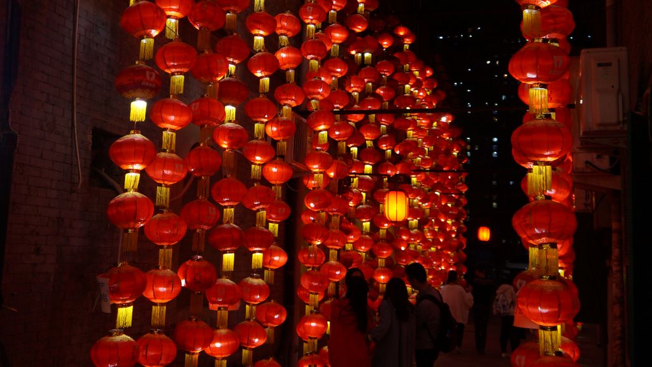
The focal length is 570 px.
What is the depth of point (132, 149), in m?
3.896
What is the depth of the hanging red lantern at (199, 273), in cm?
441.0
